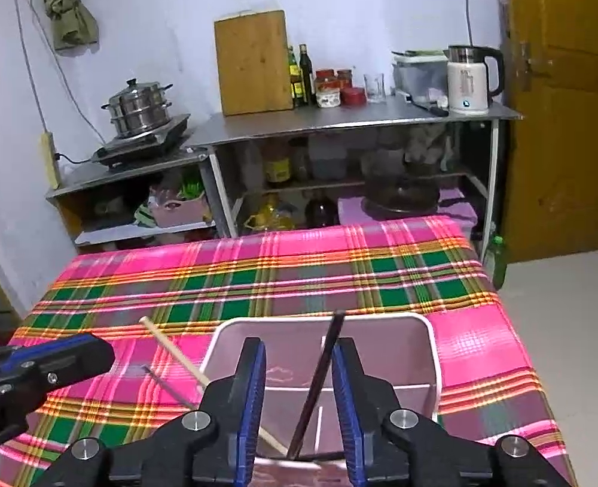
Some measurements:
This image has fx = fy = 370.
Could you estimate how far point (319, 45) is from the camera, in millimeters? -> approximately 1430 millimeters
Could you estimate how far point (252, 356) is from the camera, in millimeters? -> approximately 110 millimeters
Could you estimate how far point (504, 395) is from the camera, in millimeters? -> approximately 302 millimeters
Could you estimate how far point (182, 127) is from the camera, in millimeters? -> approximately 1473 millimeters
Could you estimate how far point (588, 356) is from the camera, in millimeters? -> approximately 1012 millimeters
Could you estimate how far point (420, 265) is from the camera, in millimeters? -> approximately 510 millimeters
